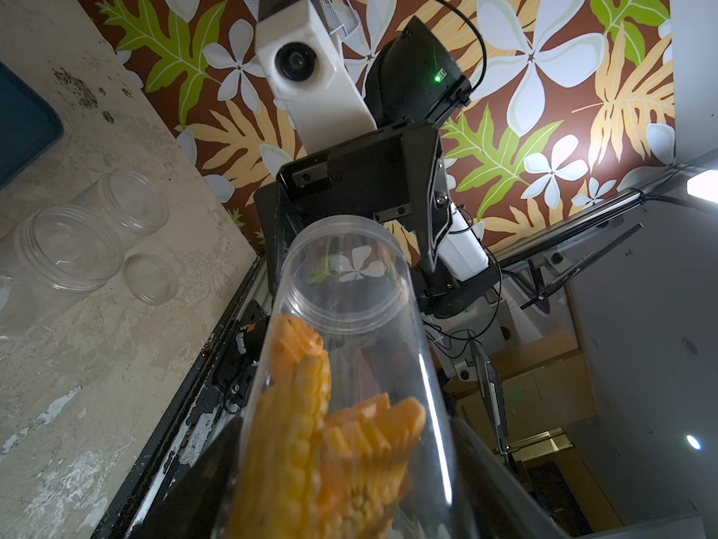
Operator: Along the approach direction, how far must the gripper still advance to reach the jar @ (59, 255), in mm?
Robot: 133
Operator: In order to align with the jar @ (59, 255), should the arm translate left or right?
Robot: left
